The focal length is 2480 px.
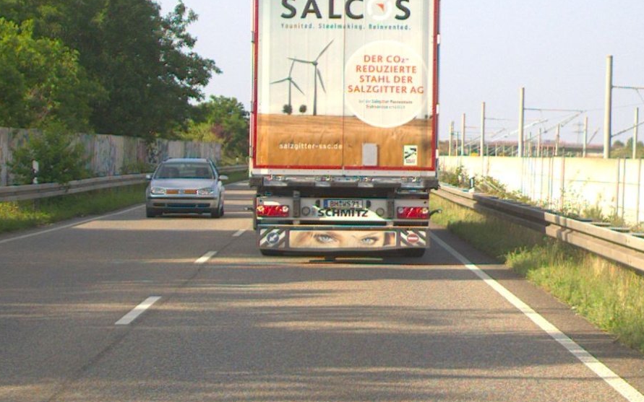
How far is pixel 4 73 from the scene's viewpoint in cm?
6288

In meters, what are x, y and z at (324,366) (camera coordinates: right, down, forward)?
(0.02, 1.16, 17.53)

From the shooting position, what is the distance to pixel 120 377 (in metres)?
16.5

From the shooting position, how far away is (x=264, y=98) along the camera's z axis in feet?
106

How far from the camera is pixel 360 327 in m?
21.4

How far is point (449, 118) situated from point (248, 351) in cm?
1385

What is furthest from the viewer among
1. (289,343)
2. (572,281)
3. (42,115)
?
(42,115)

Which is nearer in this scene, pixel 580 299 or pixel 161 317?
pixel 161 317

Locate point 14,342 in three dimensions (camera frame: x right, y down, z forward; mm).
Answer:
(-2387, 1095, 19340)

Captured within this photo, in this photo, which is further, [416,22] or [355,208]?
[355,208]

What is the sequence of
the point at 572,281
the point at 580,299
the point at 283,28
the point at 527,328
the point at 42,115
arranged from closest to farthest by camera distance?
the point at 527,328, the point at 580,299, the point at 572,281, the point at 283,28, the point at 42,115

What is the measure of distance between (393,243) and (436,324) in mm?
10535

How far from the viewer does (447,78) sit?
32373mm

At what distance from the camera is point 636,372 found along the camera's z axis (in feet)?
56.3

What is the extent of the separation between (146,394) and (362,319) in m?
7.10

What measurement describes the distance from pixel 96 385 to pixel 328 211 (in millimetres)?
16717

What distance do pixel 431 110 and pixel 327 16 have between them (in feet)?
6.01

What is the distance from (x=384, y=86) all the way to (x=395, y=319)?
10325 millimetres

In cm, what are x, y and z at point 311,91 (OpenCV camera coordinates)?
(-13, -143, 3239)

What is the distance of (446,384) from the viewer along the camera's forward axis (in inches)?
643

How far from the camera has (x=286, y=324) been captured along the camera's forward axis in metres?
21.7

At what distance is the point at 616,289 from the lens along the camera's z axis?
25.7m

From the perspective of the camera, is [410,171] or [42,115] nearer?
[410,171]
